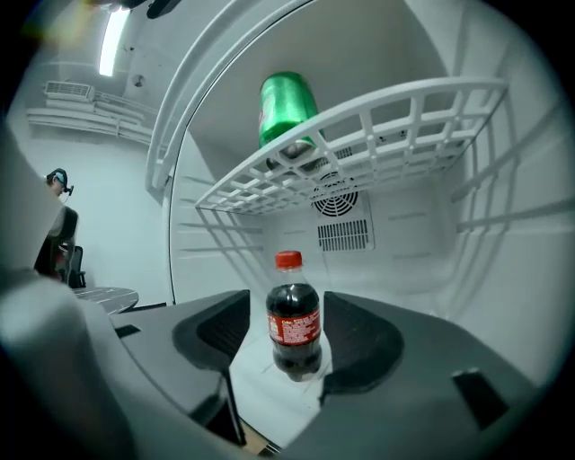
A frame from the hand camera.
What's the depth of the surface at (345, 177) in this frame in metres? No need to be exact. Leave out the unit. 0.15
Could you tell me how far apart the bottle seen at (294, 326) and the surface at (384, 127) really are in metres? No need to be exact. Leave out the unit. 0.18
depth of the surface at (188, 215)
[metres] No need to be exact. Leave out the unit. 0.19
Which one is less deep in the scene, the green can seen at (287, 109) or the surface at (384, 127)? surface at (384, 127)
